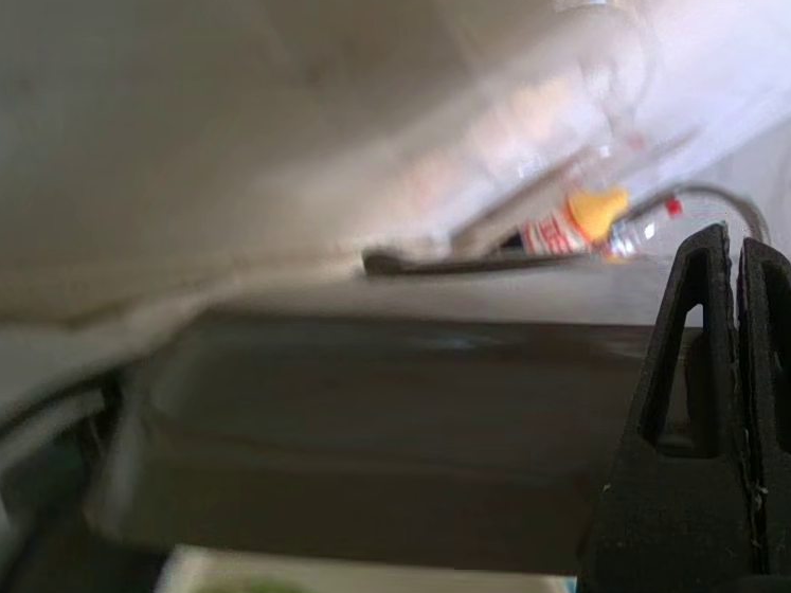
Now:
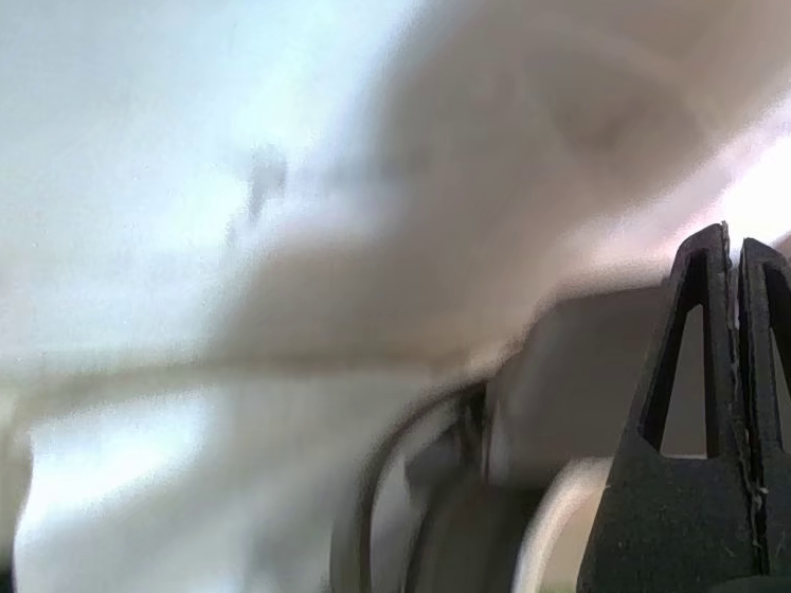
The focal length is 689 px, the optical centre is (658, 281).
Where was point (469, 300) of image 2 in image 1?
[127, 246]
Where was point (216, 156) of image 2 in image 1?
out of view
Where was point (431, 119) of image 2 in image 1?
[29, 30]
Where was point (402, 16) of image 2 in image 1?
out of view
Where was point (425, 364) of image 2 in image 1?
[62, 322]
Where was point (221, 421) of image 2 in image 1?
out of view
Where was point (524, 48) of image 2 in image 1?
out of view
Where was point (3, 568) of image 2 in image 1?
out of view
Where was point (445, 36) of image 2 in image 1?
out of view
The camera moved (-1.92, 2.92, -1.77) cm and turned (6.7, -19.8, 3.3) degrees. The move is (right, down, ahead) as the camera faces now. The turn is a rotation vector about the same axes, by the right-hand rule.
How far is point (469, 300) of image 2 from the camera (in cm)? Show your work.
Same point in image 1: (127, 246)
Lens distortion: too large to triangulate
Depth by eye ≈ 45.9 cm
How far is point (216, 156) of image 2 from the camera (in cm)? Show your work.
Same point in image 1: out of view, so can't triangulate
Depth by eye ≈ 25.8 cm
